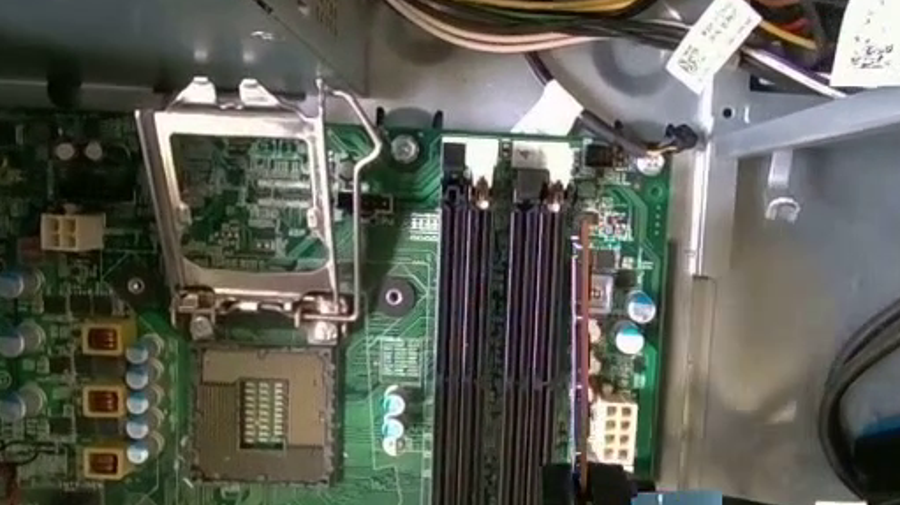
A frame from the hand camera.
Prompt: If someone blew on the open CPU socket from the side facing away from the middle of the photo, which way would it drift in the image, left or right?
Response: right

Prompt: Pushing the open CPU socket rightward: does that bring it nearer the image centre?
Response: yes

